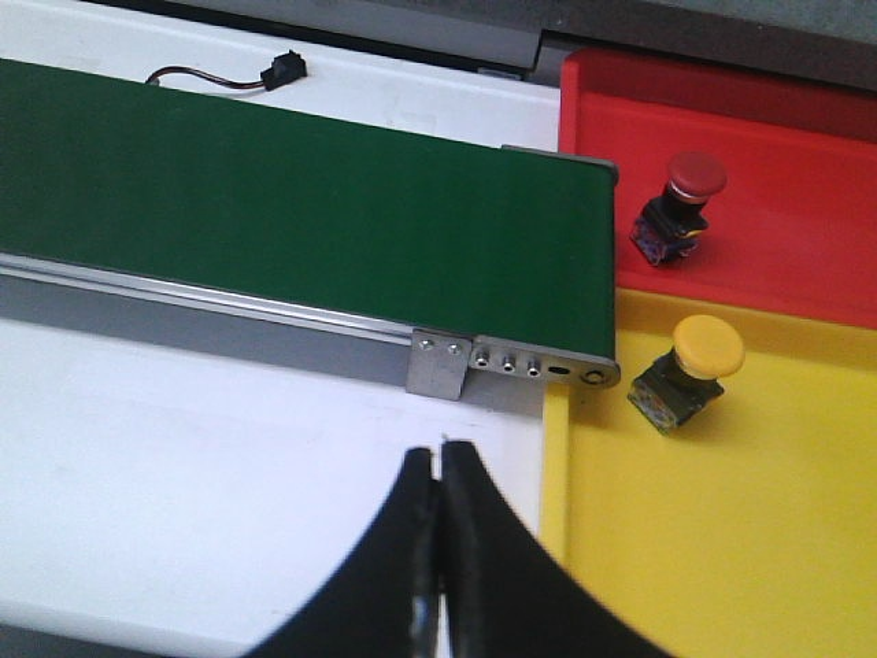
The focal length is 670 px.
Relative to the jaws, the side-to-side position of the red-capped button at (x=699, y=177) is 16.4 centimeters to the right.
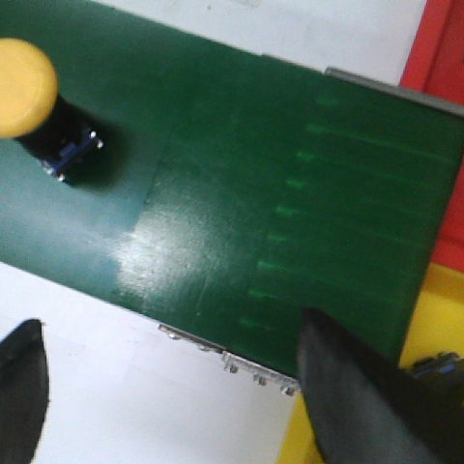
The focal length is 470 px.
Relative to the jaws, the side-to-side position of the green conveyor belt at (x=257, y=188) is 4.1 centimeters to the right.
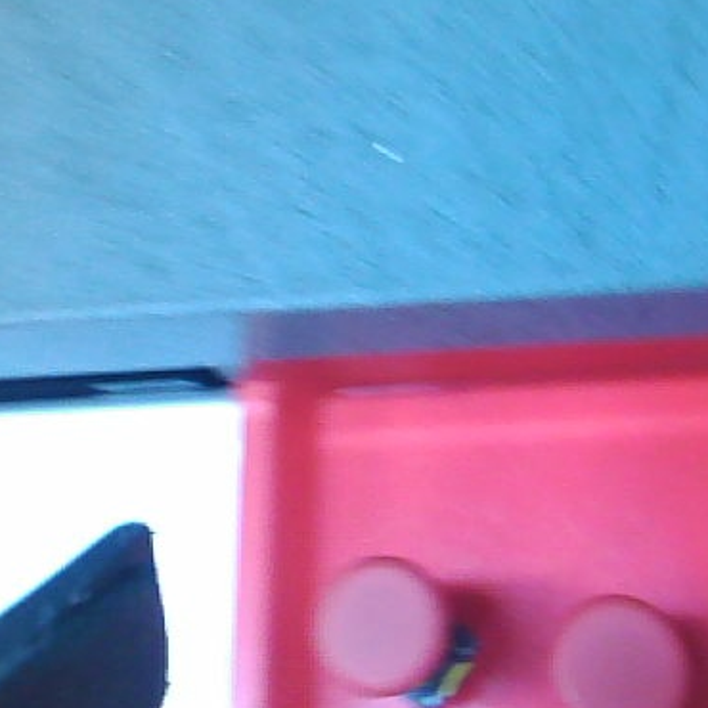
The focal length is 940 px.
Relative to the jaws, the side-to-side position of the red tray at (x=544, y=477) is 2.5 centimeters to the right.
